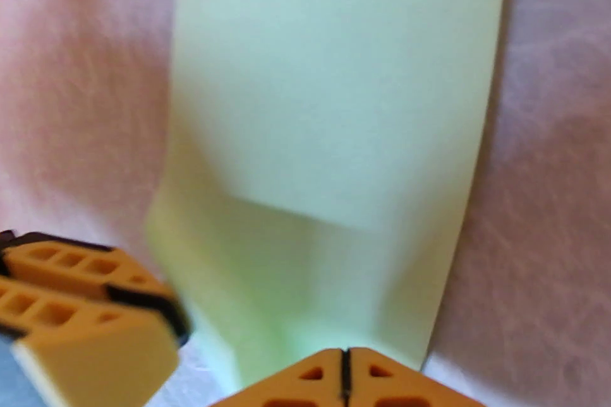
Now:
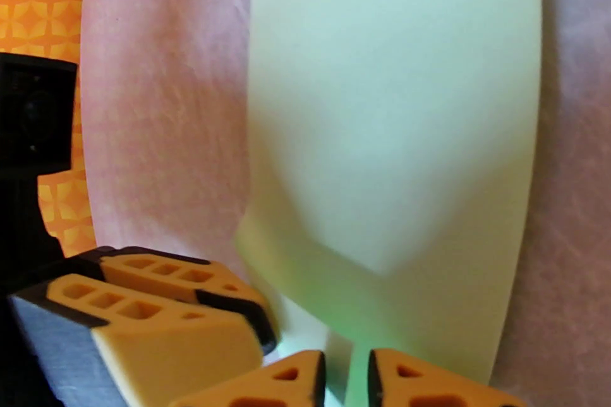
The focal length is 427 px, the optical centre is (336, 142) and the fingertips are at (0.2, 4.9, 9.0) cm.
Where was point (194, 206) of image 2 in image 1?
[102, 178]
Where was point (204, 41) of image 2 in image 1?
[123, 10]
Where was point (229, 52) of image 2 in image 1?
[150, 25]
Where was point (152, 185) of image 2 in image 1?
[55, 153]
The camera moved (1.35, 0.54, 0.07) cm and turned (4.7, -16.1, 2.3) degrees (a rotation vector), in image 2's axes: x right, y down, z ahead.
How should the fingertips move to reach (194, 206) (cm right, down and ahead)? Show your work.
In image 1: (102, 178)
Lens distortion: too large to triangulate
Depth ≈ 19.6 cm
Right of the camera ≈ -6.9 cm
Down from the camera ≈ 3.1 cm
Offset = (right, down, depth) - fingertips = (-6.9, 3.1, 19.6) - (0.2, 4.9, 9.0) = (-7.1, -1.8, 10.6) cm
Between the fingers? no
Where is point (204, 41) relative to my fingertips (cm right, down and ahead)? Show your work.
In image 1: (123, 10)
Lens distortion: too large to triangulate
Depth ≈ 17.3 cm
Right of the camera ≈ -5.7 cm
Down from the camera ≈ -4.4 cm
Offset = (right, down, depth) - fingertips = (-5.7, -4.4, 17.3) - (0.2, 4.9, 9.0) = (-5.9, -9.3, 8.3) cm
Between the fingers? no
